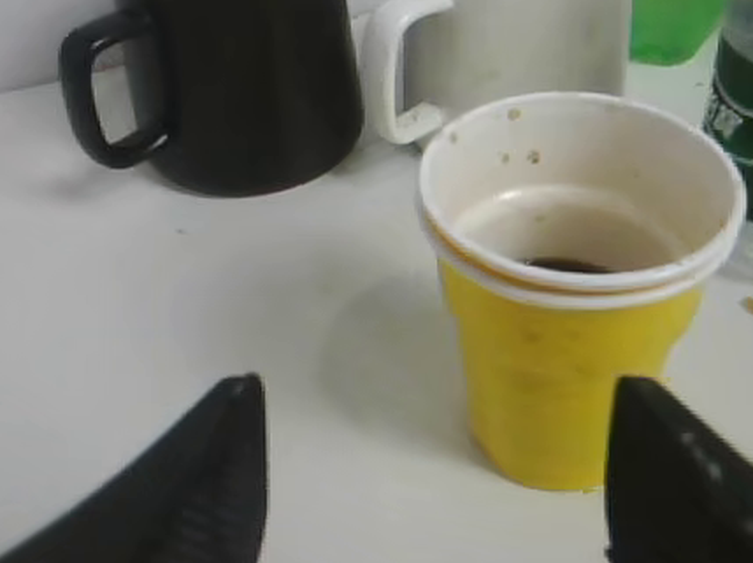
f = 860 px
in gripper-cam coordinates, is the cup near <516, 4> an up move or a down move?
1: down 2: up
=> 2
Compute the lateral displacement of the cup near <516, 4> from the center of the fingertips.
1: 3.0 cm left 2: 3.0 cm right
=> 2
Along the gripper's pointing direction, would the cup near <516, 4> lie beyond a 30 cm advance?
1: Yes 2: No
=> 2
